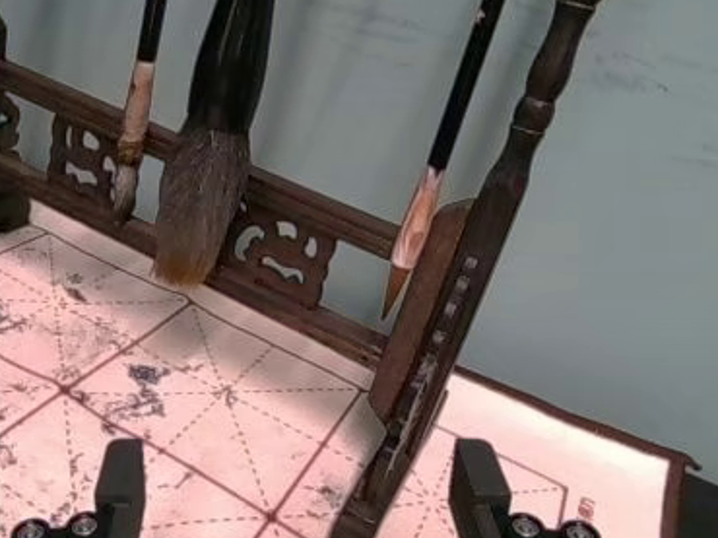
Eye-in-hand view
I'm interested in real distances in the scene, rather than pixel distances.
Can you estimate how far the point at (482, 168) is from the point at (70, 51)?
256 millimetres
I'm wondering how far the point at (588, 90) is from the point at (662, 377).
145 millimetres
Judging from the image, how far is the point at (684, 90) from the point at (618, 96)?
27 millimetres
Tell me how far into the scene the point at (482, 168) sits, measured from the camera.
381 millimetres
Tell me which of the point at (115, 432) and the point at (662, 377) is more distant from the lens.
the point at (662, 377)
